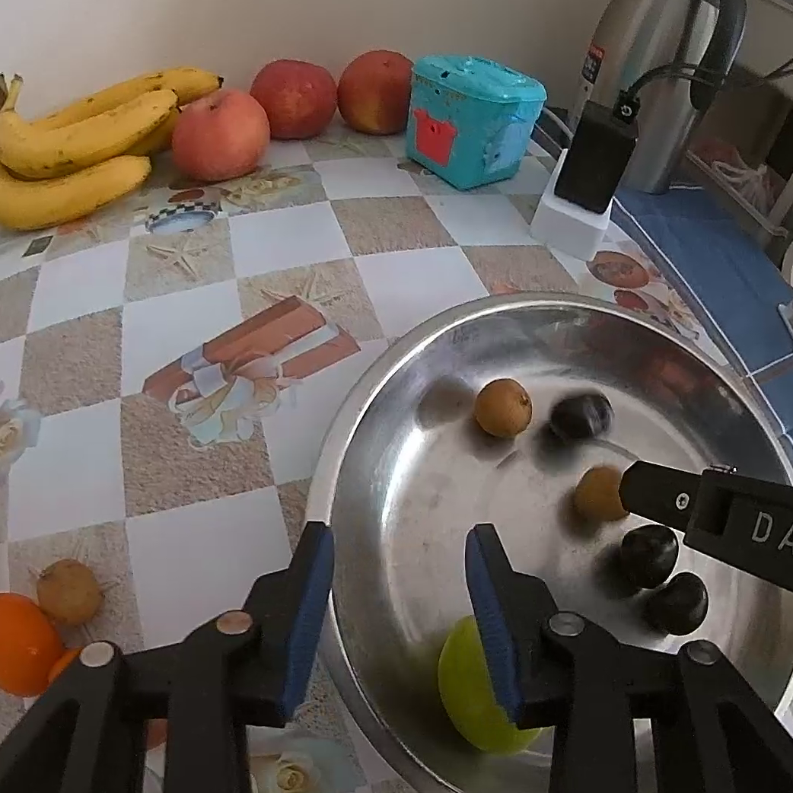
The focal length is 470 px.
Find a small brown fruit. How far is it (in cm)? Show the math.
Position in the image: (502, 402)
Edge pixels: (483, 388), (524, 429)
Size in pixels = √((524 − 483)² + (429 − 388)²) = 58 px
Physical size ≈ 2.5 cm
Depth = focal length × physical size / size in pixels = 470 × 2.5 / 58 = 20.3 cm
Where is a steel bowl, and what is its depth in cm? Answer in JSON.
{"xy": [406, 475], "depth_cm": 18.9}
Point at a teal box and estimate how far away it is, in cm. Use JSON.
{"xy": [472, 114], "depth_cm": 25.8}
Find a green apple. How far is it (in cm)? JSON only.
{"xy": [464, 685], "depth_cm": 12.6}
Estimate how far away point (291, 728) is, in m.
0.135
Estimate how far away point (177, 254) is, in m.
0.246
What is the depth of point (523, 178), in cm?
33.8
